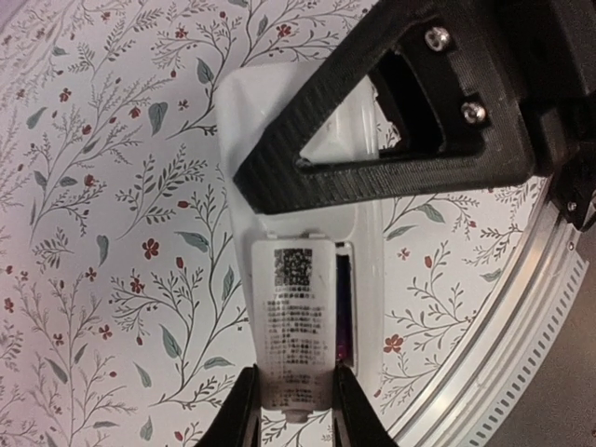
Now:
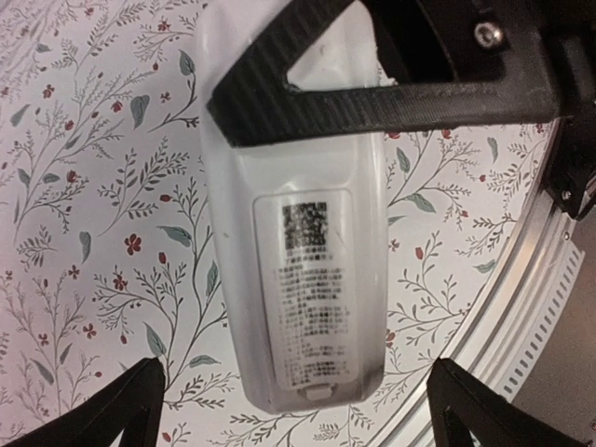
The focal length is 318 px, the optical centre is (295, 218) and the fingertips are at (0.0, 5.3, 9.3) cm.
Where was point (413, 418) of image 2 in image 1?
[419, 420]
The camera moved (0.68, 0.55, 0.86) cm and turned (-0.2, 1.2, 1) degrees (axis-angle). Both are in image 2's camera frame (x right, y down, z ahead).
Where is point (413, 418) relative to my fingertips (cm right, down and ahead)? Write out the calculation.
Match in image 1: (419, 420)
Lens distortion: too large to triangulate
Depth ≈ 24.6 cm
Right of the camera ≈ 11.2 cm
Down from the camera ≈ 18.9 cm
From the fingertips = (right, down, depth) − fingertips = (11.2, 18.9, 24.6) − (0.0, 5.3, 9.3) = (11.2, 13.6, 15.3) cm
Would closing now pinch that exact spot? no
